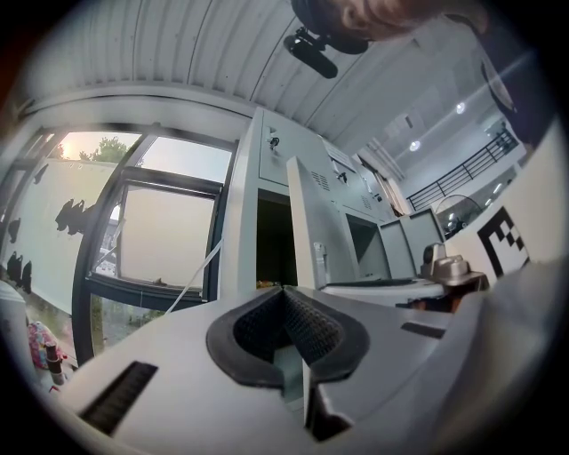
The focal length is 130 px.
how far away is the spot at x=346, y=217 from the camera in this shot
408 millimetres
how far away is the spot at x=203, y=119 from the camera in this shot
1017 millimetres
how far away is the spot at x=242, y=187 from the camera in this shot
290 millimetres
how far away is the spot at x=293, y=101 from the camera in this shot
1194 millimetres
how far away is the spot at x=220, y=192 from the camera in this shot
1003 millimetres
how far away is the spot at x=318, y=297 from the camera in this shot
88 millimetres
